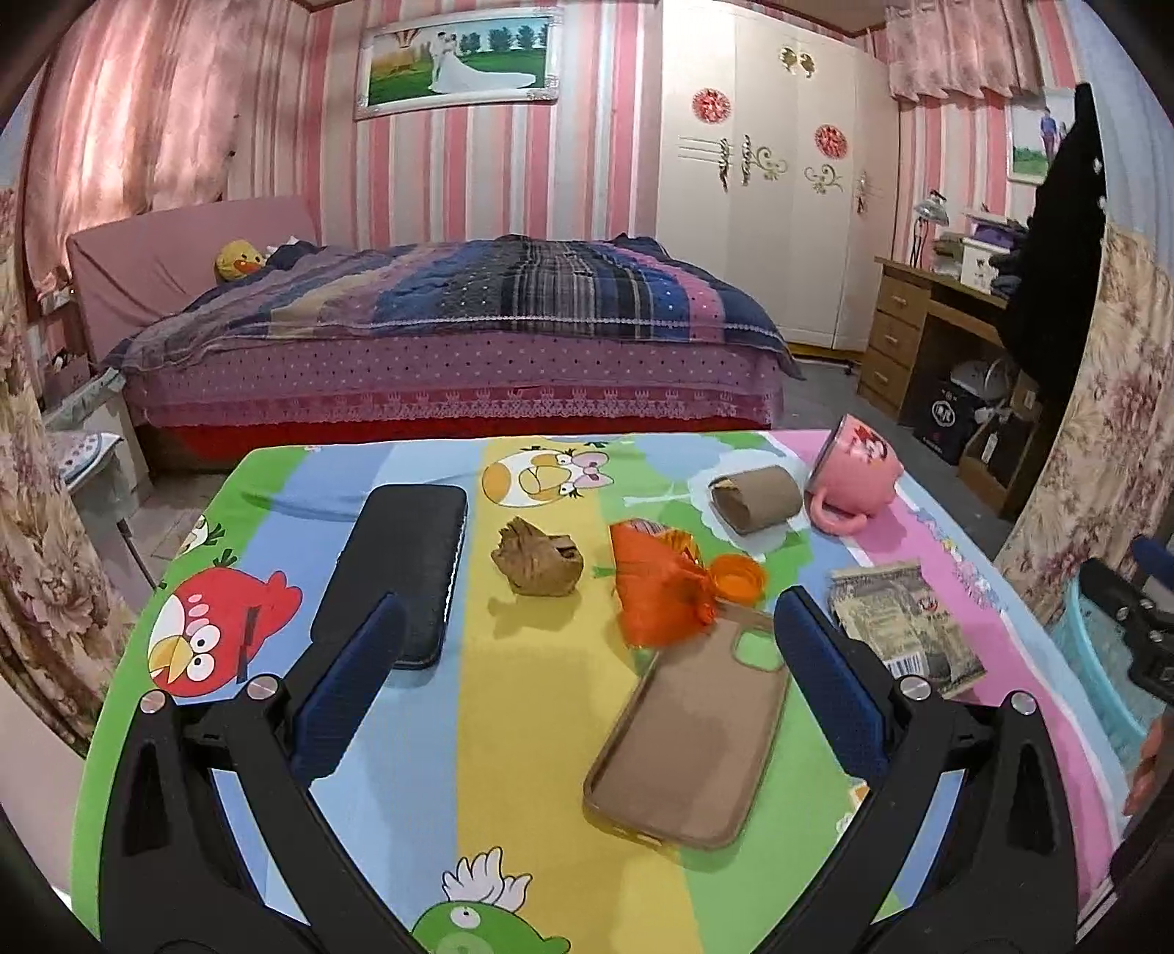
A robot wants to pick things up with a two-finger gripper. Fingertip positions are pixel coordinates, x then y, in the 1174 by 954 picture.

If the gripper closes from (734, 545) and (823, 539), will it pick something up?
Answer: No

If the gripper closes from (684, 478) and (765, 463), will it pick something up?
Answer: No

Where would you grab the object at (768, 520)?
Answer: [[703, 484], [807, 517]]

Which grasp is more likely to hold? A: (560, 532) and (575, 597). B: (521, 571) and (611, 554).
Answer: A

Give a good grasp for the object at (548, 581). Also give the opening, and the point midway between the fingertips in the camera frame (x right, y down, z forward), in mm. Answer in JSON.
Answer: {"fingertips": [[547, 525], [569, 602]], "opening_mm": 67, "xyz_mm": [-18, 57, 272]}

